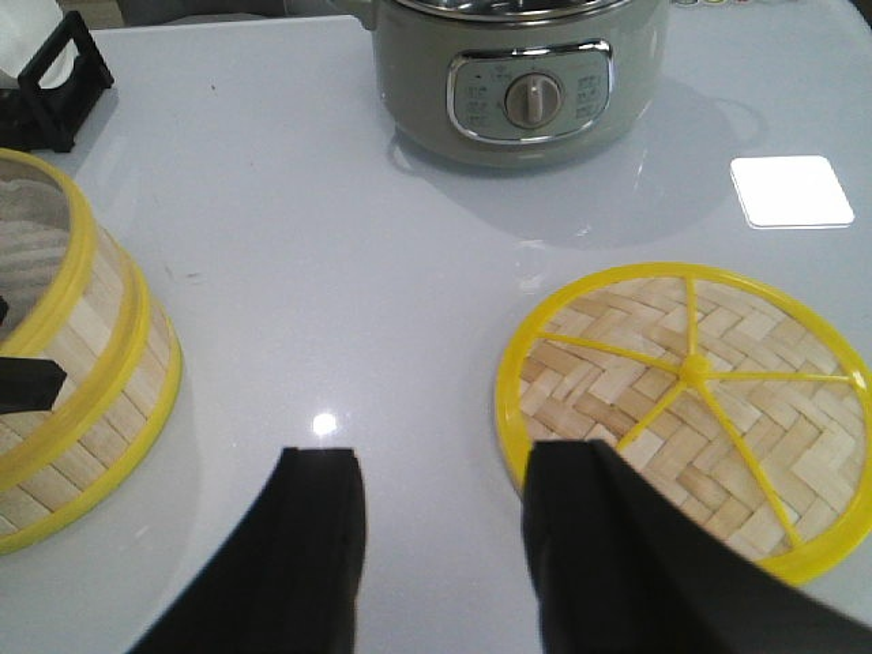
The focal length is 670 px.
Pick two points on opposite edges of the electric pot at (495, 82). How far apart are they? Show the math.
Real span ≈ 22.2 cm
Edges: (379, 83), (654, 83)
Span in the image = 654 - 379 = 275 px
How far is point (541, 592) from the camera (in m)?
0.092
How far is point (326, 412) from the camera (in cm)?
43.4
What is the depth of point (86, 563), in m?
0.383
